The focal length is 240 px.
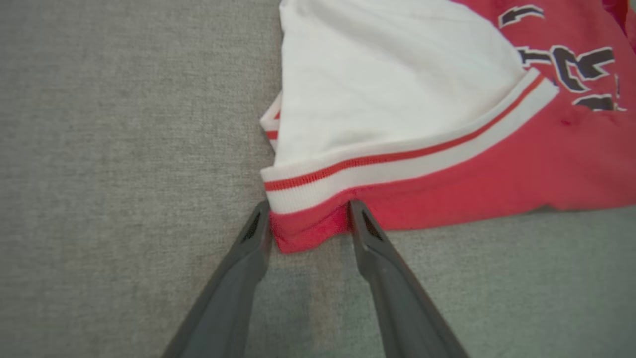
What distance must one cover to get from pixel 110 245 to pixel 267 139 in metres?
0.071

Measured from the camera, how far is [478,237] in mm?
124

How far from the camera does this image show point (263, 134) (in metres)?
0.109

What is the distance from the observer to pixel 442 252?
0.116 metres

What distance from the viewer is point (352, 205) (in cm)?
9.9

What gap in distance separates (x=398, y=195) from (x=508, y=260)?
7.4 cm

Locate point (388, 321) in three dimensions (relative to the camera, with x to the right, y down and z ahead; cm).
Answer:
(1.8, 3.6, 6.4)

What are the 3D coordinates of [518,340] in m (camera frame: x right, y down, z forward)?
(0.097, 0.075, 0.114)

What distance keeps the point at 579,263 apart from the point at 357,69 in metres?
0.174

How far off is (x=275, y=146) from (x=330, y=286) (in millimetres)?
62

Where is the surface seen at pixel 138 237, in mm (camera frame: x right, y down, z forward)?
(-67, 18, 87)

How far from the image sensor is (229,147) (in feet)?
0.339

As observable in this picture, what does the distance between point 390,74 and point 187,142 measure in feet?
0.326

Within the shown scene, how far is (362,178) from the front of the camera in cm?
10.4

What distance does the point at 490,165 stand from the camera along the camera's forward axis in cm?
12.0

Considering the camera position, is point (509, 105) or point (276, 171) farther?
point (509, 105)

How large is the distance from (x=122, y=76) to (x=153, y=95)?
0.053 feet

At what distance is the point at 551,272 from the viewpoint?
13.1cm

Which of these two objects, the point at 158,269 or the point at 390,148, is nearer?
the point at 158,269

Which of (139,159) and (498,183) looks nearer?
(139,159)

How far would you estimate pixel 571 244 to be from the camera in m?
0.142
